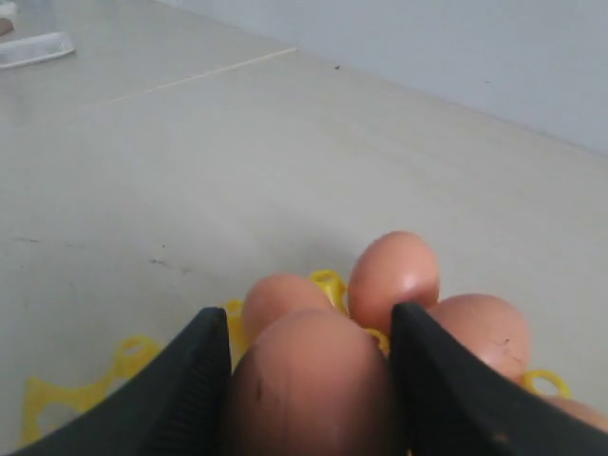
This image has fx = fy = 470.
which of the brown egg at (309,389) and the brown eggs at (393,271) does the camera see from farther away
the brown eggs
What's the depth of the point at (395,341) in this frame in inches? Round it.
4 inches
what's the real distance the point at (108,143) to the brown eggs at (393,271)
Answer in inches. Round it.
15 inches
What is the depth value of the point at (278,208) in inches? Round it.
15 inches
At what distance from the camera does the point at (203,391) appear in inches? Round it.
4 inches
Depth-wise, the point at (403,340) or the point at (108,143): which comes first?
the point at (403,340)
